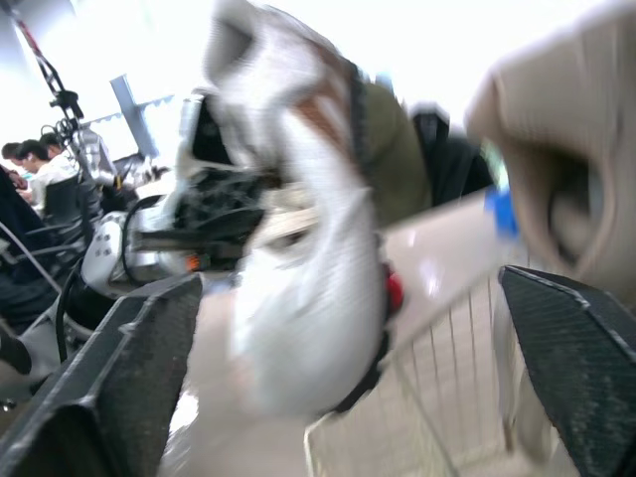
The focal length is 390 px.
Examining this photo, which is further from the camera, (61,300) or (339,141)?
(61,300)

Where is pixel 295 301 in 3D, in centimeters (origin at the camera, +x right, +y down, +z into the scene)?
(-0.8, 2.2, 14.1)

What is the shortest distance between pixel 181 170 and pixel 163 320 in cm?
19.2

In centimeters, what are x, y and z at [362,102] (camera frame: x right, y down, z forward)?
(1.9, -6.2, 17.4)

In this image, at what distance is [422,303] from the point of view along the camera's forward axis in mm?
477

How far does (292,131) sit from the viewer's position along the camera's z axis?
0.500 feet

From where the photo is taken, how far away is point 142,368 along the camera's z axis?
0.223 ft

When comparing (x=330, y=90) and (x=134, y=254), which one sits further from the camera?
(x=134, y=254)

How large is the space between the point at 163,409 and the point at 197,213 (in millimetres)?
168

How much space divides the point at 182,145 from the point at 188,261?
0.075 meters

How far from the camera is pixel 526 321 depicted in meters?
0.090

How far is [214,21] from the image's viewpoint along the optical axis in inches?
6.46

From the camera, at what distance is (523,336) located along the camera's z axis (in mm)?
92

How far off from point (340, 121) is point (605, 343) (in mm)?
119

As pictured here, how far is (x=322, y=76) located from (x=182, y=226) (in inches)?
4.85

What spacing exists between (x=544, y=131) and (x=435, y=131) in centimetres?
81.0

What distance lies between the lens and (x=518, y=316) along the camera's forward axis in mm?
94

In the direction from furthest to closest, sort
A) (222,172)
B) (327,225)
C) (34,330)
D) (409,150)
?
(409,150), (34,330), (222,172), (327,225)

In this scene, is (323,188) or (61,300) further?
(61,300)

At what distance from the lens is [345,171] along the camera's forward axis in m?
0.147

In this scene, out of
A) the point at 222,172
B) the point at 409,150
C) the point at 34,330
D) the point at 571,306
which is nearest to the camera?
the point at 571,306

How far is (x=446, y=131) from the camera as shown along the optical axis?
0.872m

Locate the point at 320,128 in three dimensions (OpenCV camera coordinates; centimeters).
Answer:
(0.1, -4.4, 15.2)
